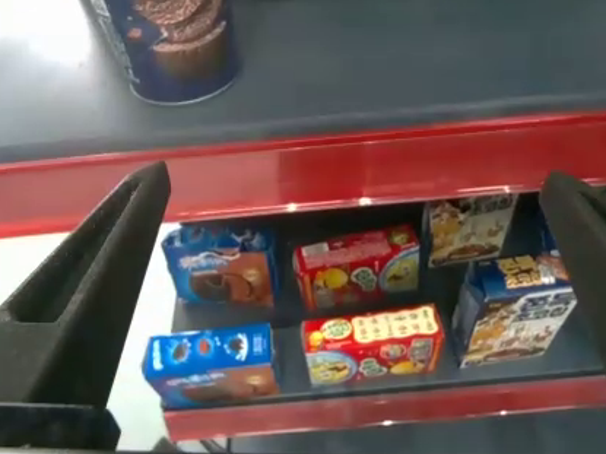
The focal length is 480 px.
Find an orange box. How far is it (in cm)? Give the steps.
Position in the image: (377, 343)
Endpoints: (306, 354), (443, 336)
Size in the image = sqrt((443 - 306)**2 + (354 - 336)**2) = 138 px
Real size ~ 14.6 cm
Depth = focal length * real size / size in the image = 480 * 14.6 / 138 = 50.8 cm
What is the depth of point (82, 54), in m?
0.291
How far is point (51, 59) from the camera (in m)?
0.288
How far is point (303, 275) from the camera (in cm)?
56.2
